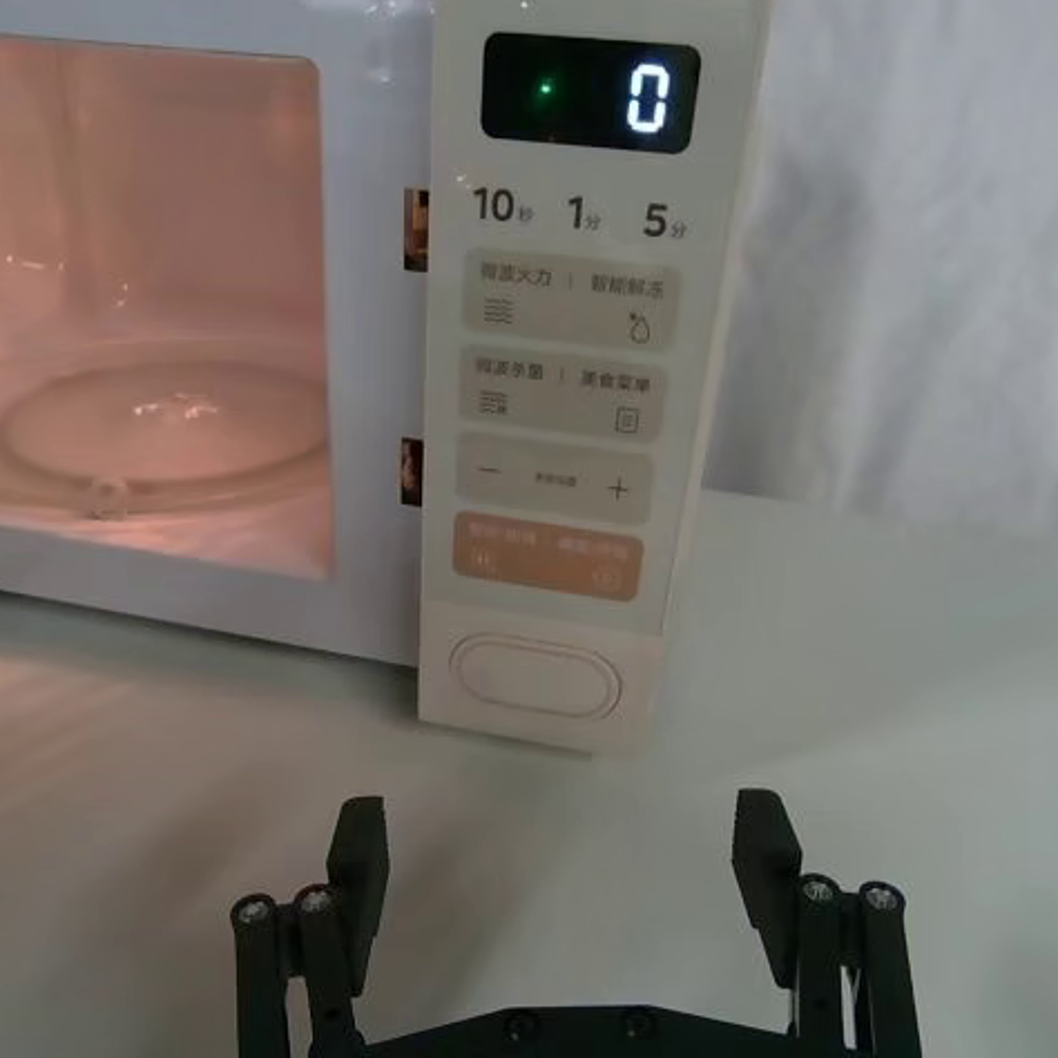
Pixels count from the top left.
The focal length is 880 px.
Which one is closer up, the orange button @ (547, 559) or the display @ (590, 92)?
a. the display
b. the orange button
a
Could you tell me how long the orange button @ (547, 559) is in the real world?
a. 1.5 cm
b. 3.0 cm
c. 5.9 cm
c
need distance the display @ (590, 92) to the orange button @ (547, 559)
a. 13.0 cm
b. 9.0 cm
a
